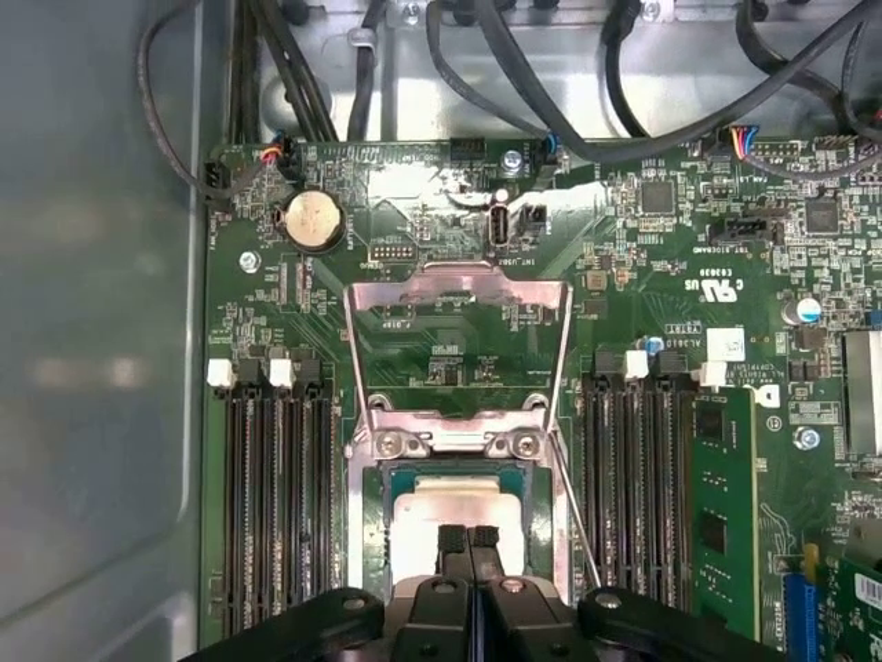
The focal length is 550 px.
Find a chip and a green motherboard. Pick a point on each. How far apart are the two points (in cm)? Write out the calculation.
Chip: at (822, 210), depth ≈ 19.1 cm
Green motherboard: at (653, 313), depth ≈ 19.2 cm
Offset in the image plane ≈ 7.0 cm
Depth offset = 19.2 - 19.1 = 0.1 cm
Total distance = sqrt(offset in the image plane^2 + depth offset^2) = sqrt(7.0^2 + 0.1^2) = 7.0 cm
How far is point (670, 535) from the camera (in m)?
0.184
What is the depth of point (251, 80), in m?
0.216
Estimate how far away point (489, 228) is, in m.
0.184
